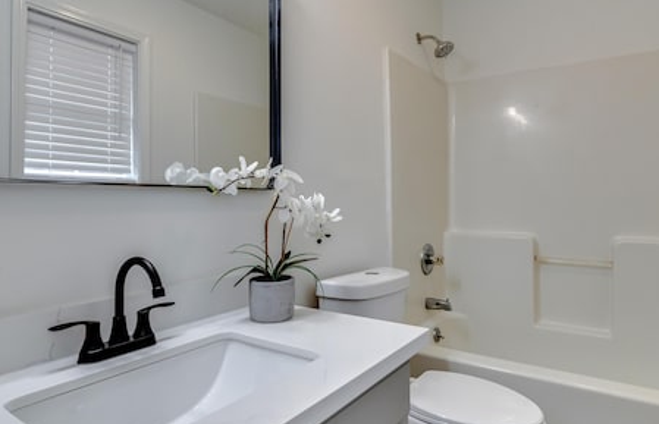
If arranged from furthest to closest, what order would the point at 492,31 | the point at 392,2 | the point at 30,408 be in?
the point at 492,31, the point at 392,2, the point at 30,408

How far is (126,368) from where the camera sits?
797 millimetres

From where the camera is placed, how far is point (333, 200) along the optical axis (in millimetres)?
1546

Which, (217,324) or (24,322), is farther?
(217,324)

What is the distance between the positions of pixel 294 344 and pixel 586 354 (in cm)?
177

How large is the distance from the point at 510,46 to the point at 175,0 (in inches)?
73.5

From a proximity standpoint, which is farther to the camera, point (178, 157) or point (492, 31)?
point (492, 31)

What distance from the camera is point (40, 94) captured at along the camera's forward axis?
32.1 inches

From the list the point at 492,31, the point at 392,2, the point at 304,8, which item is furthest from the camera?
the point at 492,31

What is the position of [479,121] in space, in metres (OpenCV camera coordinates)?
(0.88, -0.53, 2.34)

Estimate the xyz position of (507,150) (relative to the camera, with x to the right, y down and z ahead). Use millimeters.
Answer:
(1006, -345, 2241)

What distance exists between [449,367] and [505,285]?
79 cm

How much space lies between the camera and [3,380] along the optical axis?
28.8 inches

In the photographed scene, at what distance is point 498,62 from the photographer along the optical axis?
2270 millimetres

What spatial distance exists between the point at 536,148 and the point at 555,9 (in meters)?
0.74

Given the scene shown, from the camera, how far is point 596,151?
6.51 feet

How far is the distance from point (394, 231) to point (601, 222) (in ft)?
3.50

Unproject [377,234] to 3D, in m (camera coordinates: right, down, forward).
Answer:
(0.22, 0.10, 1.80)

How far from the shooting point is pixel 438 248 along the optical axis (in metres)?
2.30

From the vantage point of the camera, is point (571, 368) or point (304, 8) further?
point (571, 368)

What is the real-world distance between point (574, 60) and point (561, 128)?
35 cm

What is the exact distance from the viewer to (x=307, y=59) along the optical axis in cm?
145

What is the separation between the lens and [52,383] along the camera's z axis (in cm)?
71
